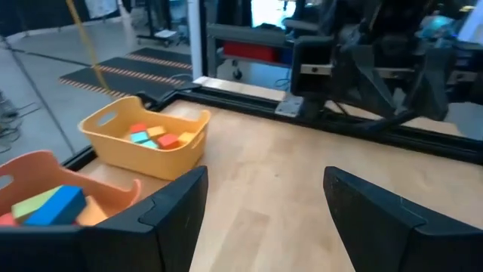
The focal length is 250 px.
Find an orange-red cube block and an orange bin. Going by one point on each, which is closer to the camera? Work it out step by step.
Orange-red cube block: pixel (168, 142), depth ≈ 46.5 cm
Orange bin: pixel (164, 165), depth ≈ 39.0 cm
Comparison: 39.0 < 46.5
Answer: orange bin
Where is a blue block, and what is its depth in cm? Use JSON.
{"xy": [57, 212], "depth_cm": 28.8}
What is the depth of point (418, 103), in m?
0.221
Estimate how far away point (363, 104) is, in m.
0.222
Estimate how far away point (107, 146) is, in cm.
40.4
